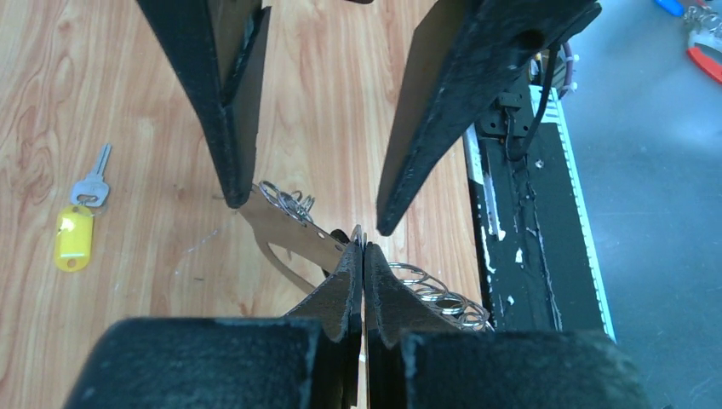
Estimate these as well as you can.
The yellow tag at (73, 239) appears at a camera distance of 26.6 cm.
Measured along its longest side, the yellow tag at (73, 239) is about 4.8 cm.
